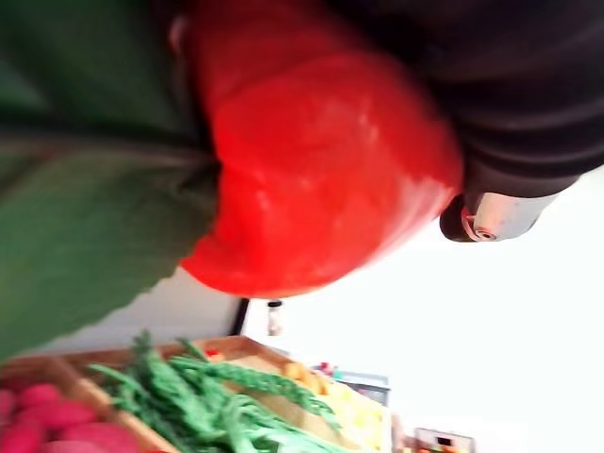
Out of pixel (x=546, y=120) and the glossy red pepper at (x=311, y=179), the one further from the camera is the glossy red pepper at (x=311, y=179).
